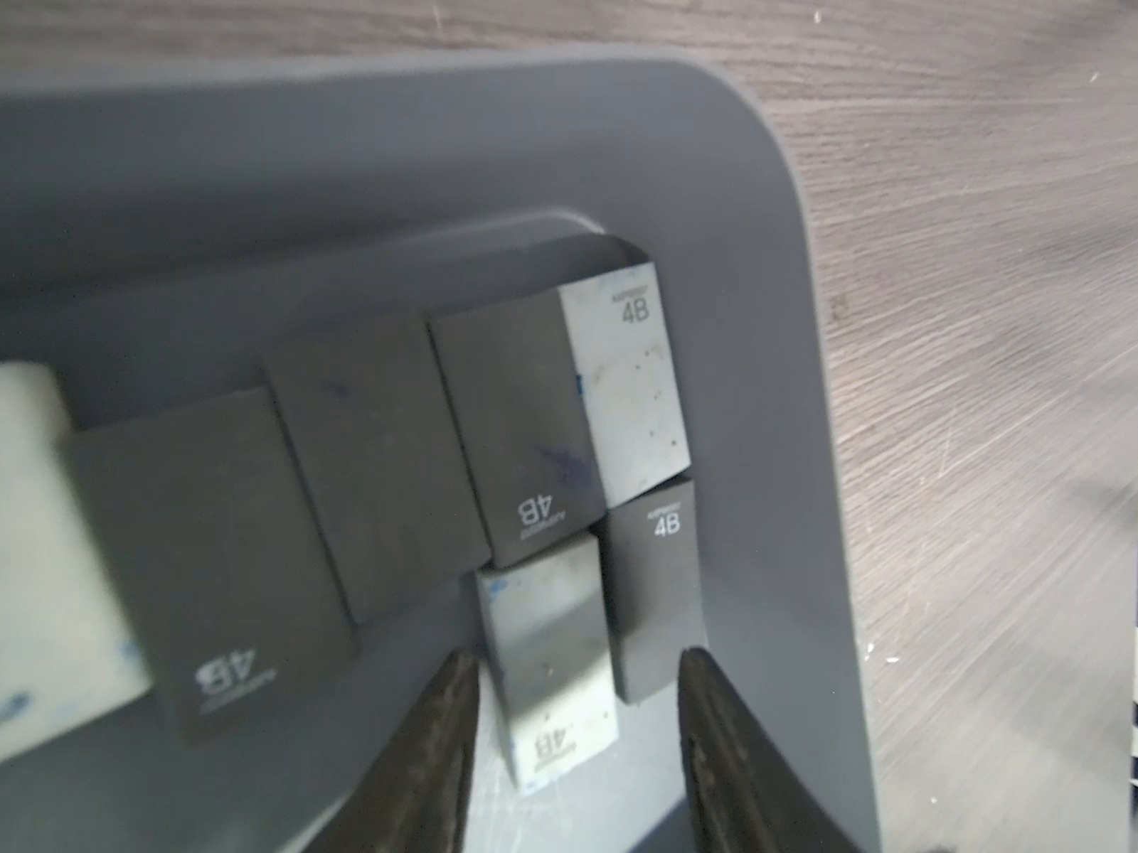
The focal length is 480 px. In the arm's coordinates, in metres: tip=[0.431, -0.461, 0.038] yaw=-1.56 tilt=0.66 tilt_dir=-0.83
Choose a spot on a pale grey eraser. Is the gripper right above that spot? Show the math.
Pale grey eraser: at (550, 665)
Spot straight below the gripper: (569, 680)
Offset right in the picture: about -0.007 m
Offset up in the picture: about 0.006 m
Picture right, in the arm's axes = (cos(yaw), sin(yaw)) = (cos(-1.56), sin(-1.56)) = (0.011, -1.000)
Picture up, in the arm's axes = (-sin(yaw), cos(yaw)) = (1.000, 0.011)
Move = offset right * picture right + offset up * picture up = -0.007 * (0.011, -1.000) + 0.006 * (1.000, 0.011) = (0.006, 0.007) m
New position = tip + move = (0.431, -0.461) + (0.006, 0.007) = (0.437, -0.454) m
Distance to move = sqrt(0.006^2 + 0.007^2) = 0.009 m
Lined up (within 0.02 m)? 0.009 < 0.02, so yes
